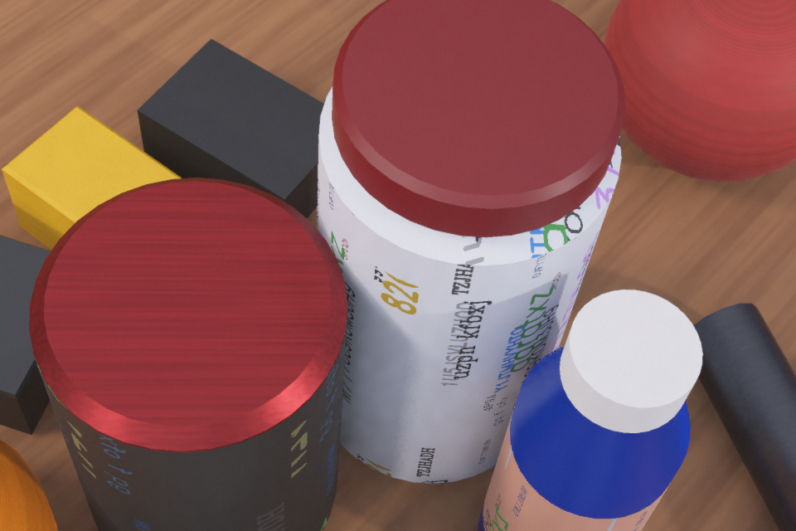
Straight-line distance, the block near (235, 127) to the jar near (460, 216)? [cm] I get 17.5 cm.
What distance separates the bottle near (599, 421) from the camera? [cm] Around 29.3 cm.
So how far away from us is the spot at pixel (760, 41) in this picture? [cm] It's roughly 40.7 cm from the lens.
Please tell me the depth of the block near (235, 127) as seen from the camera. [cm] Roughly 43.5 cm.
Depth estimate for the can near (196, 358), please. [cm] The can near (196, 358) sits about 29.3 cm away.
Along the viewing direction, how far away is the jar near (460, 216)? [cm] 27.7 cm, roughly.
